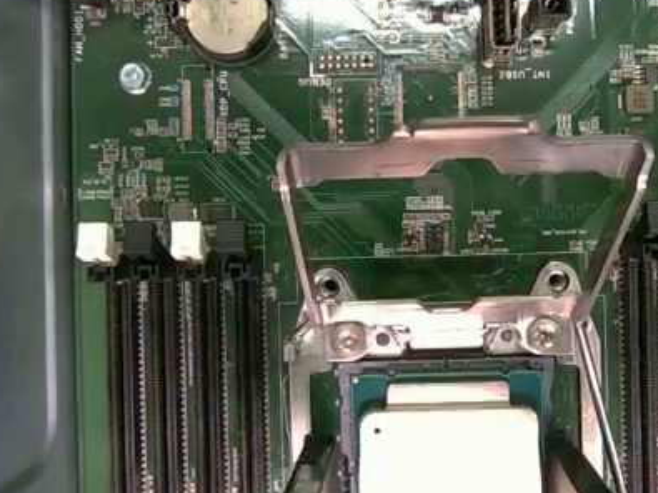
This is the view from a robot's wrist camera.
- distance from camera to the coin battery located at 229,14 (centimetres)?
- Roughly 15.8 cm.
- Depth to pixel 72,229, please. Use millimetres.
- About 168 mm from the camera.
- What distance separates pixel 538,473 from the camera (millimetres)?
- The camera is 143 mm from pixel 538,473.
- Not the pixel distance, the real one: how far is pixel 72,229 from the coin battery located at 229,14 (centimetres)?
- approx 6.5 cm
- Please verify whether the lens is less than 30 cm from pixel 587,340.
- Yes.
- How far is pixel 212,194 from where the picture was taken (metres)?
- 0.165 m, roughly.
